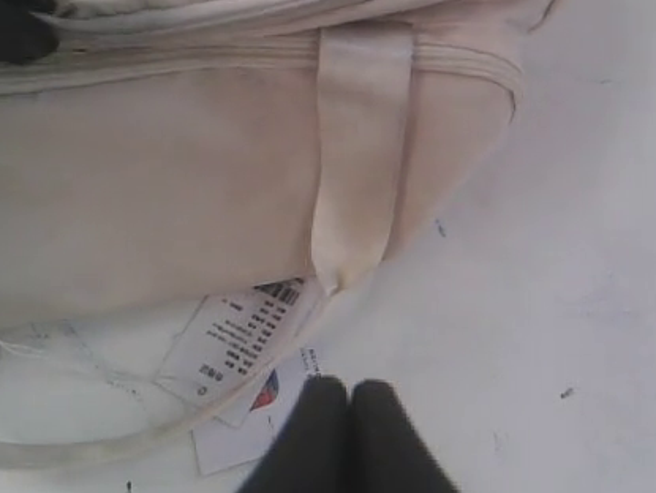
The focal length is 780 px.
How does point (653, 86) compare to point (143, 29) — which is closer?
point (143, 29)

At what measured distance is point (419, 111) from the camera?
32.5cm

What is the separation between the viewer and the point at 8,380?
0.375m

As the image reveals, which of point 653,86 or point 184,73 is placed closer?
point 184,73

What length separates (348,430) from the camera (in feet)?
0.324

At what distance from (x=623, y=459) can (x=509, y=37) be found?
0.198 metres

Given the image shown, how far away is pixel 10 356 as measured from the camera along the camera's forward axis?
0.379m

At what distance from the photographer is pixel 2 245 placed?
338 mm

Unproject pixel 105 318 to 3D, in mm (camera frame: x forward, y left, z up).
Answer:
(387, 109, -35)

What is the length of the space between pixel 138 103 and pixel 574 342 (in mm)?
232

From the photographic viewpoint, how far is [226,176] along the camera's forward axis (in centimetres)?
34.0

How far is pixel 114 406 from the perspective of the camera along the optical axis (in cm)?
36.9

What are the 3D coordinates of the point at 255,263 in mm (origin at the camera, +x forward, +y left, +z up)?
(369, 34, -8)

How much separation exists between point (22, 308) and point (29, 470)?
0.072m

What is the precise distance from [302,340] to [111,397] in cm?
9.3

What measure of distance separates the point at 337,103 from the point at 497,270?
0.135m

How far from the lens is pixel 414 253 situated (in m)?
0.401

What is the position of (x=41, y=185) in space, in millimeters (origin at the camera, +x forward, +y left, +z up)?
(327, 118, 25)

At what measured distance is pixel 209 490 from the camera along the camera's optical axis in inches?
13.92

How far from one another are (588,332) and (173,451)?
0.207 metres
